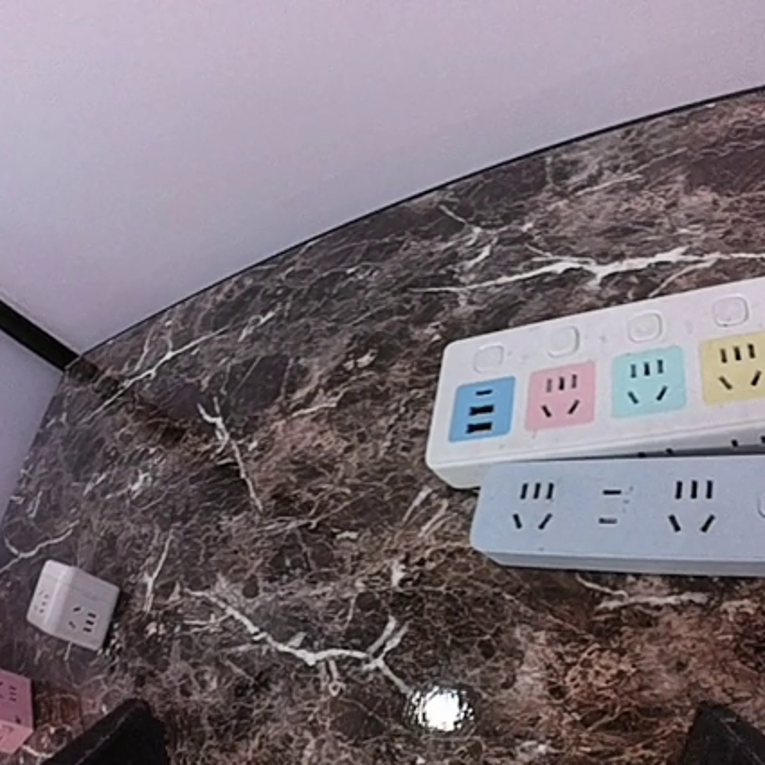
- Zoomed in at the top of this image and scrolling down, which of the white power strip at (729, 360) or the shorter grey power strip at (675, 513) comes into view first?
- The white power strip
- Which direction in the camera image, left or right, would you advise sending the gripper so it ends up nearer the white power strip at (729, 360)?
- Right
- Pushing the shorter grey power strip at (675, 513) rightward: does that bring it nearer the image centre?
- No
- Coming at the shorter grey power strip at (675, 513) from the side nearest the gripper: is that from the left or right in the image?
- Left
